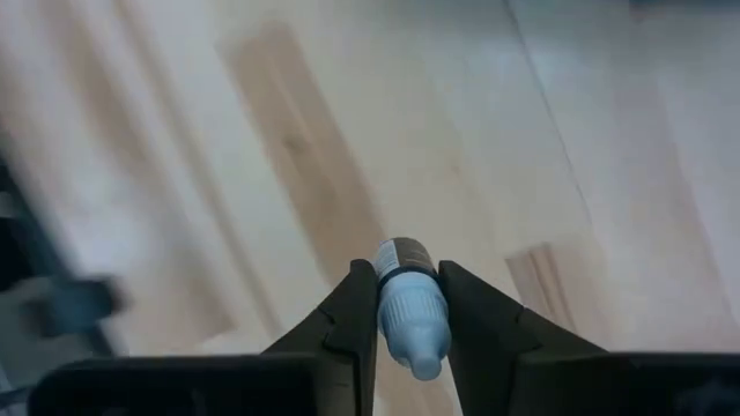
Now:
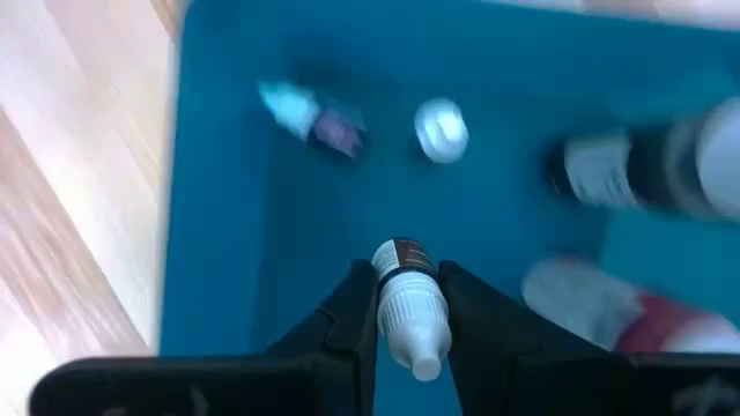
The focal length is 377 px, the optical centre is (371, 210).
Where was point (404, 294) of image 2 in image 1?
moved
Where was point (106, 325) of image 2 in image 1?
out of view
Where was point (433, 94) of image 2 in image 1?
out of view
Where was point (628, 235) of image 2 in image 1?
out of view
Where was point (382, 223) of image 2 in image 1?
out of view
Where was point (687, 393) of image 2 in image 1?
on the gripper
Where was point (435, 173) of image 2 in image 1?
out of view
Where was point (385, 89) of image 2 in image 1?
out of view
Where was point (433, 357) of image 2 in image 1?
moved
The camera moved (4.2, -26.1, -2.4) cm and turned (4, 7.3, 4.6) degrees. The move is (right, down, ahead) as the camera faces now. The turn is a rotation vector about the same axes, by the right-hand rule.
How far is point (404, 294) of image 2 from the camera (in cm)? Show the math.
Same point in image 1: it moved, so can't triangulate
Estimated depth ≈ 8.7 cm
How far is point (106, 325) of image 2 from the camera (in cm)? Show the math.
Same point in image 1: out of view, so can't triangulate
Estimated depth ≈ 18.8 cm
